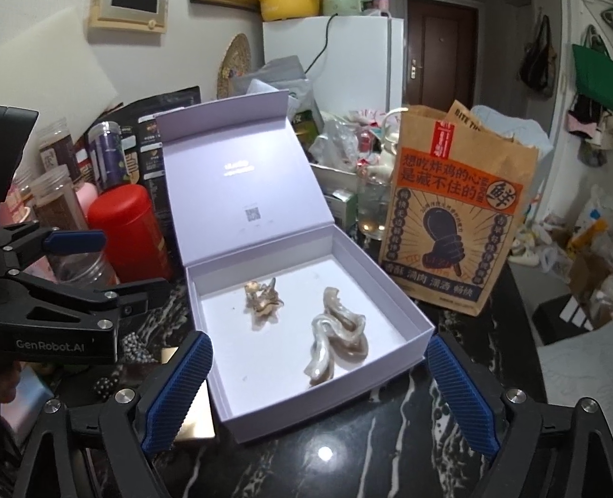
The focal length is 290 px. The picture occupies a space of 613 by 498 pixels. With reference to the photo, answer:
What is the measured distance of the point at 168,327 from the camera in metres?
0.36

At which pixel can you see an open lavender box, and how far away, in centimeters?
(314,405), 24.4 centimeters

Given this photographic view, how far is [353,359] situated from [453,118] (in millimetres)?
295

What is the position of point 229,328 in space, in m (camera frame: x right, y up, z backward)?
(-0.097, -0.100, -0.351)

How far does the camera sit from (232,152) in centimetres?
43.7

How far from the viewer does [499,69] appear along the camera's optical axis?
2112 mm

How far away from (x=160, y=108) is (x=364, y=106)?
2.472 ft

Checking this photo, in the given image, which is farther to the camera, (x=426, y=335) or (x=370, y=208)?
(x=370, y=208)

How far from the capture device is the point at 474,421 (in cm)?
6.8

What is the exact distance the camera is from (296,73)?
56.3cm

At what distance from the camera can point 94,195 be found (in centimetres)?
36.3

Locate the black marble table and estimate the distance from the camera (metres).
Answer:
(327, 487), 0.197 metres

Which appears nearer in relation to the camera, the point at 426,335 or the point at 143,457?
the point at 143,457

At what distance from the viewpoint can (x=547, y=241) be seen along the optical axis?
1475mm

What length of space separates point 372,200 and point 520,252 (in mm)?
1575

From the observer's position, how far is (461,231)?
297 mm

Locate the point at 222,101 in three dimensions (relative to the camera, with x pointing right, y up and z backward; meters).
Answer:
(-0.136, 0.233, -0.410)

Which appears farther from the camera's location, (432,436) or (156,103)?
(156,103)

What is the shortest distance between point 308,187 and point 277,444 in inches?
13.75
